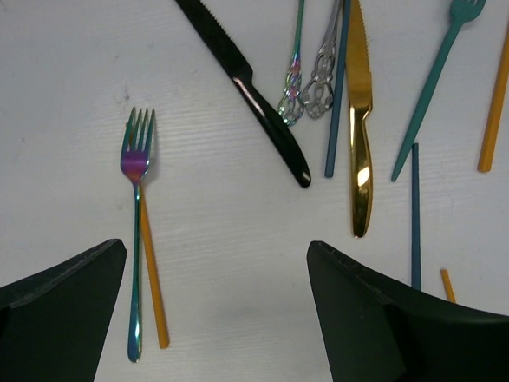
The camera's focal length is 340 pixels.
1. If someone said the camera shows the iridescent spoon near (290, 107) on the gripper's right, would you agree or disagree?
agree
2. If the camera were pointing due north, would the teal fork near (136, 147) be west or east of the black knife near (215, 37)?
west
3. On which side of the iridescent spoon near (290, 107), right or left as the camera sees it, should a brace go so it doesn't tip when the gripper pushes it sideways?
right
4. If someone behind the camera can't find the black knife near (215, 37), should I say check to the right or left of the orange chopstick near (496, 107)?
left
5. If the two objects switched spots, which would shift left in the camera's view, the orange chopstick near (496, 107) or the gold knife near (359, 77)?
the orange chopstick
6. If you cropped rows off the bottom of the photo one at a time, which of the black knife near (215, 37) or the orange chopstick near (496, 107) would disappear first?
the orange chopstick
